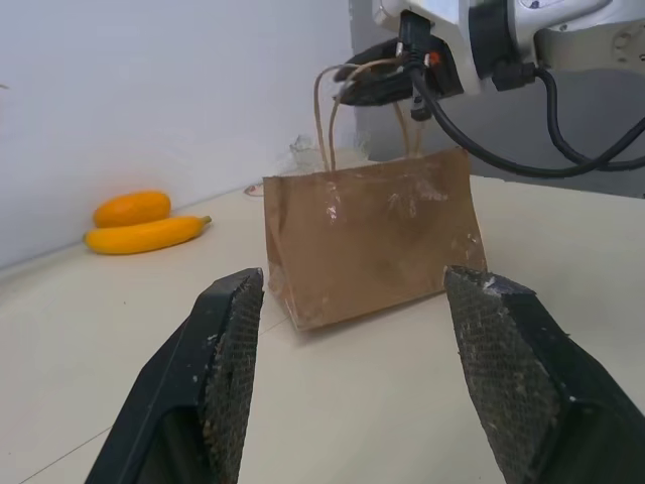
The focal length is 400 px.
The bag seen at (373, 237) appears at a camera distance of 0.341 m.
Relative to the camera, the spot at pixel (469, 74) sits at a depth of 0.250 m.
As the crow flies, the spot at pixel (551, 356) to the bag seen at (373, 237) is 0.280 m.
